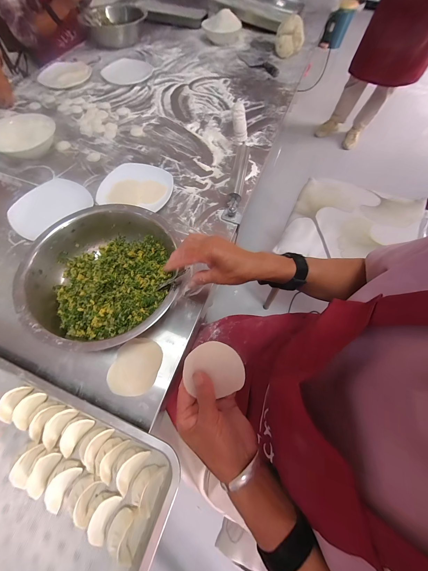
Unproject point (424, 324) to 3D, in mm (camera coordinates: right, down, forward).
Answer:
(162, 30, 177)

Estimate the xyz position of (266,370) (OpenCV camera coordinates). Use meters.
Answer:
(0.085, 0.141, 0.374)

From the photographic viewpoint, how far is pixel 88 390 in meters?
0.381

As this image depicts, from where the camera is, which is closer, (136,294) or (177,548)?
(136,294)

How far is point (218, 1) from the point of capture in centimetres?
117.6

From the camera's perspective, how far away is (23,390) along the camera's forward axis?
13.96 inches

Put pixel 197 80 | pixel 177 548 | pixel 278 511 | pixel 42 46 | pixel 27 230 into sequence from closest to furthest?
pixel 278 511
pixel 27 230
pixel 177 548
pixel 197 80
pixel 42 46

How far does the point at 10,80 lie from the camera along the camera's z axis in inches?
33.19

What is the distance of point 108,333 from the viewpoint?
363 millimetres

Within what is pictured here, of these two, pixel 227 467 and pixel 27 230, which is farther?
pixel 27 230

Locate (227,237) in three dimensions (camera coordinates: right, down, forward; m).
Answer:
(0.030, -0.114, 0.526)

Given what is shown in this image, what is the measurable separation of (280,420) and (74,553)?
0.333 meters

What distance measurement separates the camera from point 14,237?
0.510 m

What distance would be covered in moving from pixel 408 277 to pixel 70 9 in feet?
5.511

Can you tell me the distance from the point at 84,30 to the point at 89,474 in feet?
5.565

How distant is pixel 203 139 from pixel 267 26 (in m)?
1.111

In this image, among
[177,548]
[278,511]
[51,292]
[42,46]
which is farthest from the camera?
[42,46]

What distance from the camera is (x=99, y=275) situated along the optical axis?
42.4cm

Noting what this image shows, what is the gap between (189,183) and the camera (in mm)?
601

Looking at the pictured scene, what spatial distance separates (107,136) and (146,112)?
189 mm

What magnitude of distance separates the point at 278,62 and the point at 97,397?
139.0 cm

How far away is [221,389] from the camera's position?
29.2 centimetres

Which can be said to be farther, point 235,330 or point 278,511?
point 235,330
